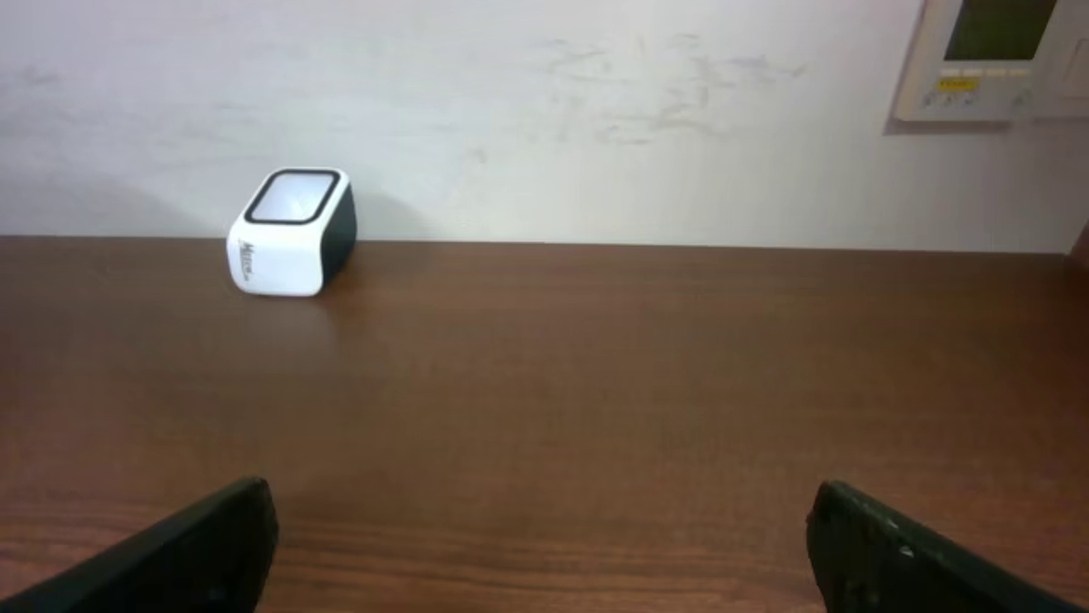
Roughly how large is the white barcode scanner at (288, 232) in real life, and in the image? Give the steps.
Actual size ~ 12.1 cm
Endpoints: (230, 232), (356, 232)
Size in the image = 356 - 230 = 126 px
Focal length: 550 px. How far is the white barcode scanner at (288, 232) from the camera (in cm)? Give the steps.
Depth = focal length * actual size / size in the image = 550 * 12.1 / 126 = 52.8 cm
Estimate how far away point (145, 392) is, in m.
0.396
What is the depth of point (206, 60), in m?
0.550
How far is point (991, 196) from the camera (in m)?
0.586
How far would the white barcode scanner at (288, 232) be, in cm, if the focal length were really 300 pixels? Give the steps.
Depth = focal length * actual size / size in the image = 300 * 12.1 / 126 = 28.8 cm
